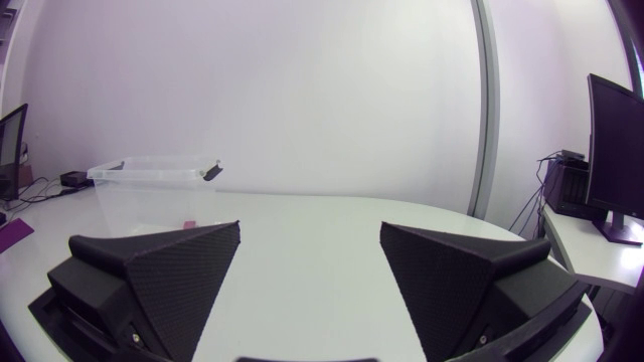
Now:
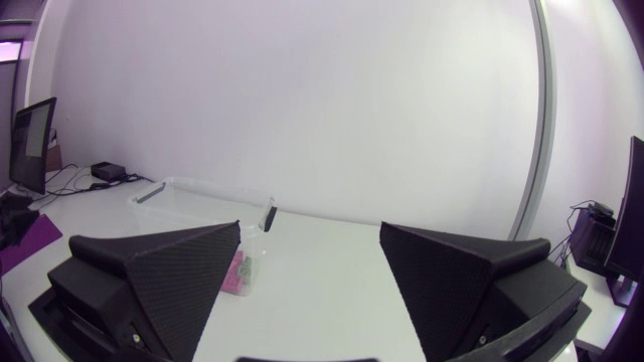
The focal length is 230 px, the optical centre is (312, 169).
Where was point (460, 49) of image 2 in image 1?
[398, 20]
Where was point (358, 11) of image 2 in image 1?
out of view
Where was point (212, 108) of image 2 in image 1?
[170, 100]
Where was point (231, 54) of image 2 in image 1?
[186, 48]
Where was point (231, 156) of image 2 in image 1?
[189, 143]
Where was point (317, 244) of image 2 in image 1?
[273, 214]
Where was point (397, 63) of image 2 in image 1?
[337, 38]
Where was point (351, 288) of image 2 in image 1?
[307, 245]
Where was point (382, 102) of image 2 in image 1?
[325, 74]
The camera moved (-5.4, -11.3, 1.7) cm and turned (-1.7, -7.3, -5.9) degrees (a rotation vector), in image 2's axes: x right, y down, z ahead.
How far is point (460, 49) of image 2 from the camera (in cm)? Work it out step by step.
Match in image 1: (398, 20)
Lens distortion: too large to triangulate
Estimated depth ≈ 57.9 cm
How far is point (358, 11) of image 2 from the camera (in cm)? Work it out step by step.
Match in image 1: out of view, so can't triangulate
Estimated depth ≈ 60.4 cm
